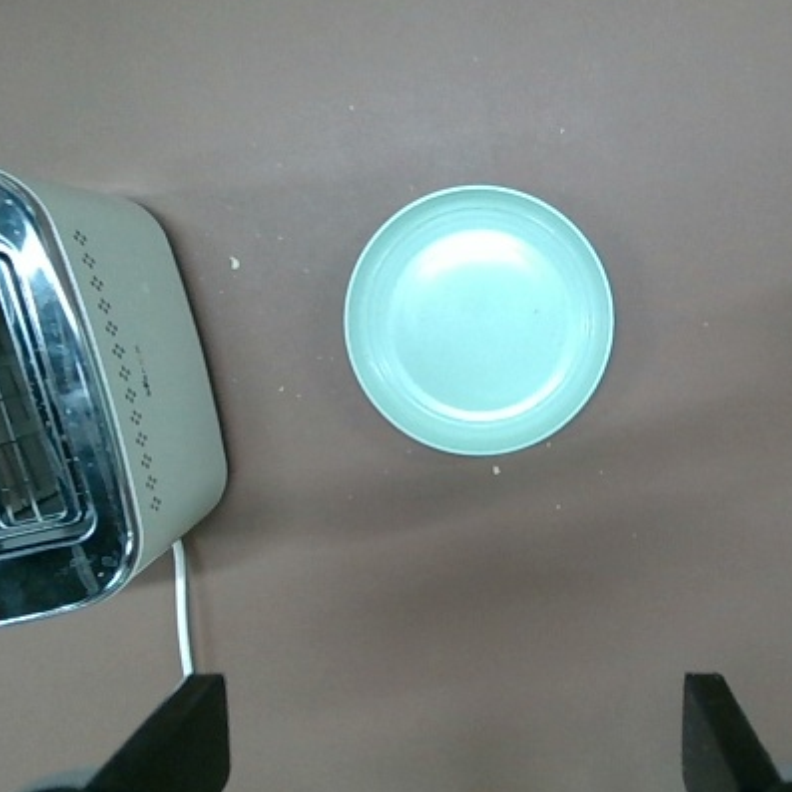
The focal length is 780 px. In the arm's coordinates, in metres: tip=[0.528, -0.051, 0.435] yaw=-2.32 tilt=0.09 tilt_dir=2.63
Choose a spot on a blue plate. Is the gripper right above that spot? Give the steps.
Blue plate: pixel (481, 294)
Spot straight below the gripper: (481, 379)
Gap right in the image: about 0.002 m
Gap up in the image: about 0.064 m
Image right, in the arm's axes = (cos(yaw), sin(yaw)) = (cos(-2.32), sin(-2.32)) = (-0.681, -0.732)
Image up, in the arm's axes = (-sin(yaw), cos(yaw)) = (0.732, -0.681)
Move = gap right * image right + gap up * image up = 0.002 * (-0.681, -0.732) + 0.064 * (0.732, -0.681) = (0.045, -0.045) m
Goal = tip + move = (0.528, -0.051) + (0.045, -0.045) = (0.573, -0.096) m
Length of the move = sqrt(0.045^2 + (-0.045)^2) = 0.064 m
Lined up (within 0.02 m)? 0.064 >= 0.02, so no
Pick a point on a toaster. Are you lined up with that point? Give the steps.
Toaster: pixel (36, 294)
Spot straight below the gripper: (481, 379)
Gap right in the image: about -0.229 m
Gap up in the image: about 0.078 m
Image right, in the arm's axes = (cos(yaw), sin(yaw)) = (cos(-2.32), sin(-2.32)) = (-0.681, -0.732)
Image up, in the arm's axes = (-sin(yaw), cos(yaw)) = (0.732, -0.681)
Move = gap right * image right + gap up * image up = -0.229 * (-0.681, -0.732) + 0.078 * (0.732, -0.681) = (0.213, 0.115) m
Goal = tip + move = (0.528, -0.051) + (0.213, 0.115) = (0.741, 0.064) m
Length of the move = sqrt(0.213^2 + 0.115^2) = 0.242 m
Lined up (within 0.02 m)? 0.242 >= 0.02, so no
